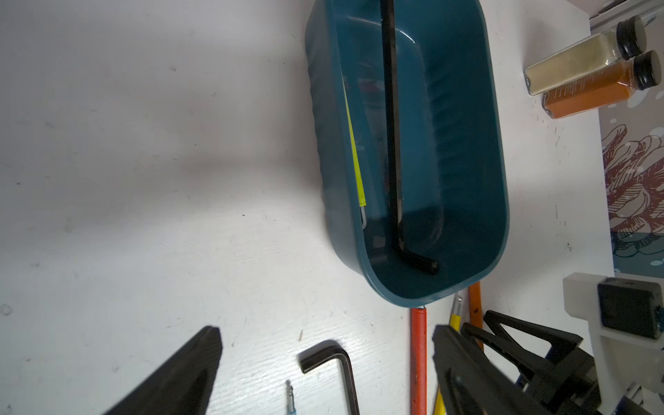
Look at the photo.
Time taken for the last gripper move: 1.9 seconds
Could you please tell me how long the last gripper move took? 1.9 seconds
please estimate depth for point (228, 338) I'd say 16.6 cm.
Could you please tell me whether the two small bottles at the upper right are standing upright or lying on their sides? They appear to be lying on their sides.
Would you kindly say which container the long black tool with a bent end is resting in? It is resting in the blue plastic bin.
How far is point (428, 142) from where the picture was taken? Estimated at 25.8 cm.
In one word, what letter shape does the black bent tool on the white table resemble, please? L
